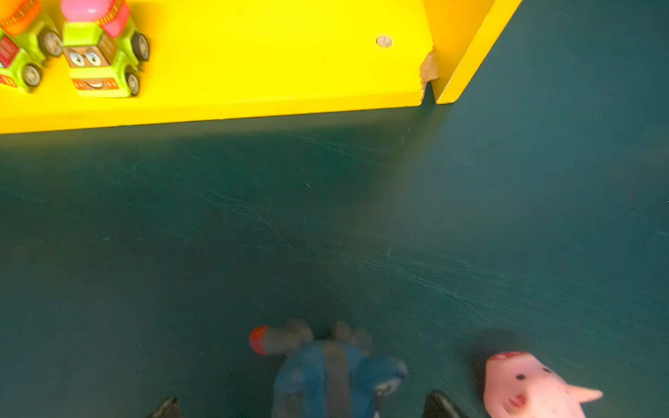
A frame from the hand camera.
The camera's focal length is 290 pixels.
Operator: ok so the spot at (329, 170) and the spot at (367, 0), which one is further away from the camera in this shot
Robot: the spot at (367, 0)
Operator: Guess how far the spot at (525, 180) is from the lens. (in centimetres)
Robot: ~18.0 cm
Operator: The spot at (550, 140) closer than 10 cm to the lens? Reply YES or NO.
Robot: NO
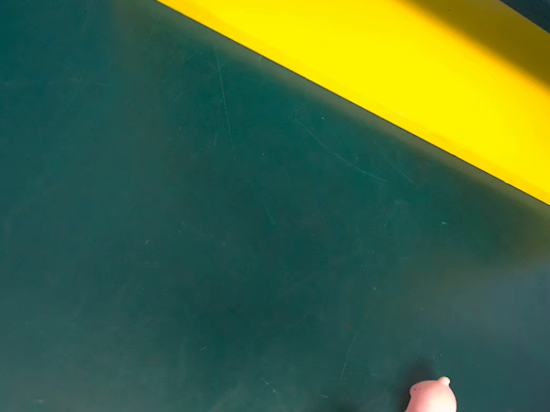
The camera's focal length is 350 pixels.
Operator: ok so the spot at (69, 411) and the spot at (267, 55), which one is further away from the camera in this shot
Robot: the spot at (267, 55)
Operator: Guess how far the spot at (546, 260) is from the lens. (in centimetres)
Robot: ~29.6 cm
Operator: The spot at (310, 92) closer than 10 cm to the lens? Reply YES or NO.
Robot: NO
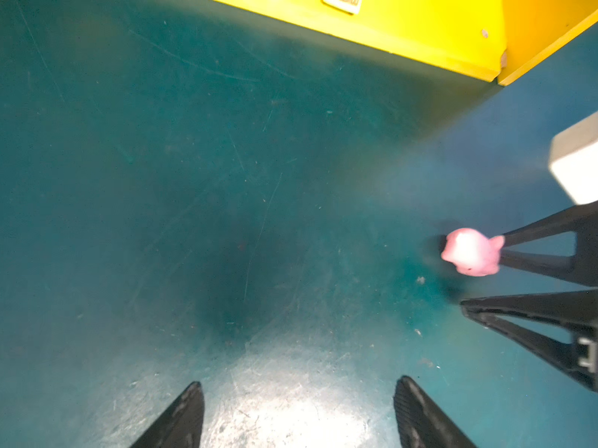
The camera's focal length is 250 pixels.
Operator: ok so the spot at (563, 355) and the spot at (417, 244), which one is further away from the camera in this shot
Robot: the spot at (417, 244)
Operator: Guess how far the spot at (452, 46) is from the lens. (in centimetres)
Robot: ~25.0 cm
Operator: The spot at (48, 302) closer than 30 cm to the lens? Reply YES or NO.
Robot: YES
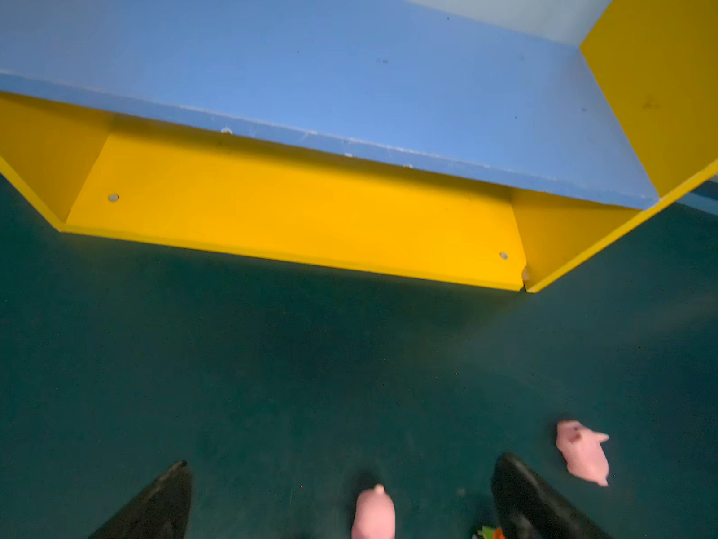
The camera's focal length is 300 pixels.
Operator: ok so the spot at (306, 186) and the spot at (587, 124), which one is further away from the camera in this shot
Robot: the spot at (306, 186)
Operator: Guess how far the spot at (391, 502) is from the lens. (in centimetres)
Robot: ~21.2 cm
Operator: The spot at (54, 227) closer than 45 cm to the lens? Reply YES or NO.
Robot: YES
